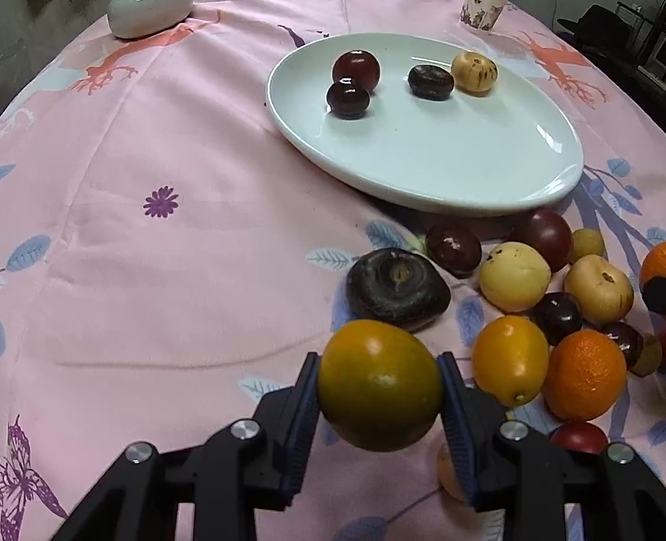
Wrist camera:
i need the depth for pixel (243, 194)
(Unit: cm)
22.2 cm.
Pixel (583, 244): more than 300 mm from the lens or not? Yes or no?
No.
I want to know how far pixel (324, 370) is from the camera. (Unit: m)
0.102 m.
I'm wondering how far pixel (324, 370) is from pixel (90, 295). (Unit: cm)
15.7 cm.
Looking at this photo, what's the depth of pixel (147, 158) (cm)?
24.0 cm.
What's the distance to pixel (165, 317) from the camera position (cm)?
17.4 cm.
